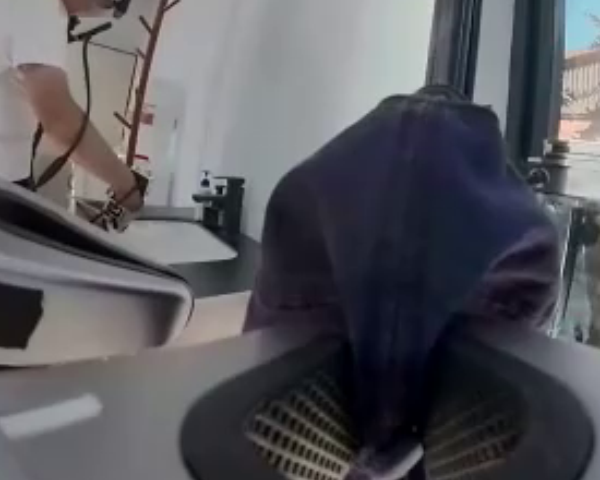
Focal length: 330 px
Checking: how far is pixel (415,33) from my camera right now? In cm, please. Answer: Approximately 52.9 cm.
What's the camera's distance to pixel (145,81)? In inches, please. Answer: 48.7 in, roughly.
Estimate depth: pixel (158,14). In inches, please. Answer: Roughly 45.7 in.
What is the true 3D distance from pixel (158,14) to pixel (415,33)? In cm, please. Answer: About 115.9 cm.
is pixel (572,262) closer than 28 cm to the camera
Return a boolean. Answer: false
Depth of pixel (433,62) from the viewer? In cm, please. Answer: Its depth is about 25.9 cm.
